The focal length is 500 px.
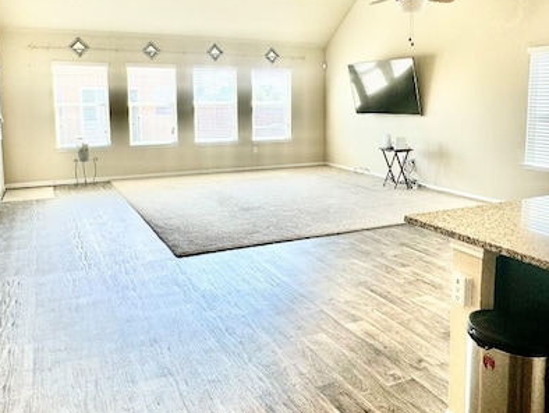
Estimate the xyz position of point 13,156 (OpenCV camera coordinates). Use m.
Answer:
(-4.20, -0.82, 8.26)

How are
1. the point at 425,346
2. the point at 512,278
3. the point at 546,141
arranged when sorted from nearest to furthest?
the point at 512,278 < the point at 425,346 < the point at 546,141

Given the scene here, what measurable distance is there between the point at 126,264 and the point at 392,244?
244cm

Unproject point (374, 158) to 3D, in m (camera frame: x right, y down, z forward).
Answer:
(1.82, -0.88, 8.92)

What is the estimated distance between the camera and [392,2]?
308 inches

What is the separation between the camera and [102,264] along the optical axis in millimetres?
4438

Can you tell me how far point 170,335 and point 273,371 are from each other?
0.76 meters

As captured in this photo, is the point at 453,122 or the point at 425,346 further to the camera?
the point at 453,122

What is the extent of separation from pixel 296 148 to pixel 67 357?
791cm

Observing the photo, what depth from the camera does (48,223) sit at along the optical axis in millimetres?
5899

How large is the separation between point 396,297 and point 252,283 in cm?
108

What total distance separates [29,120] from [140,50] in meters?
2.15

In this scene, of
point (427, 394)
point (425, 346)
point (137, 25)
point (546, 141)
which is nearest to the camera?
point (427, 394)

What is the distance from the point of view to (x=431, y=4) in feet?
23.2

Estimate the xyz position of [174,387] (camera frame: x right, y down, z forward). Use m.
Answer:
(-0.48, 0.88, 2.56)

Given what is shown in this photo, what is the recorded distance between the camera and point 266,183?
326 inches

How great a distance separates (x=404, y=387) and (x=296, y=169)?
7618 millimetres

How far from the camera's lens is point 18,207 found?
683 centimetres

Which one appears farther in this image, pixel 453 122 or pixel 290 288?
pixel 453 122

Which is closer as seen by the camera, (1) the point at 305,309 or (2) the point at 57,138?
(1) the point at 305,309

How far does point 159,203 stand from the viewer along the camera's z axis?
6901 millimetres

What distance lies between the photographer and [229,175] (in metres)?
9.34

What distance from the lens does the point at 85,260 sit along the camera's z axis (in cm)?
457
